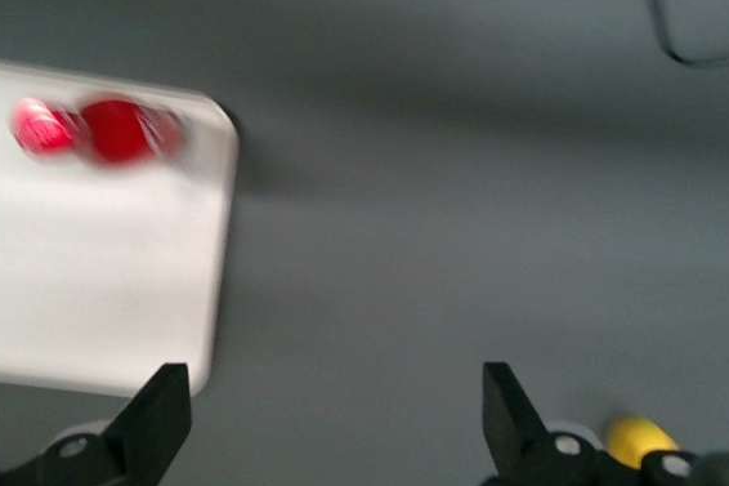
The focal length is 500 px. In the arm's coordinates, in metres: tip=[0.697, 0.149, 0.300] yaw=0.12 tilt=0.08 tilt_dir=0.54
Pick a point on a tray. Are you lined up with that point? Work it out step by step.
Tray: at (72, 280)
Spot straight below the gripper: (328, 230)
Error right in the picture ~ -0.225 m
Error up in the picture ~ -0.036 m
Picture right, in the arm's axes = (cos(yaw), sin(yaw)) = (cos(0.12), sin(0.12)) = (0.993, 0.120)
Picture up, in the arm's axes = (-sin(yaw), cos(yaw)) = (-0.120, 0.993)
Move = error right * picture right + error up * picture up = -0.225 * (0.993, 0.120) + (-0.036) * (-0.120, 0.993) = (-0.219, -0.063) m
Goal = tip + move = (0.697, 0.149) + (-0.219, -0.063) = (0.478, 0.086) m
Length of the move = sqrt((-0.219)**2 + (-0.063)**2) = 0.228 m
Lined up (within 0.02 m)? 0.228 >= 0.02, so no
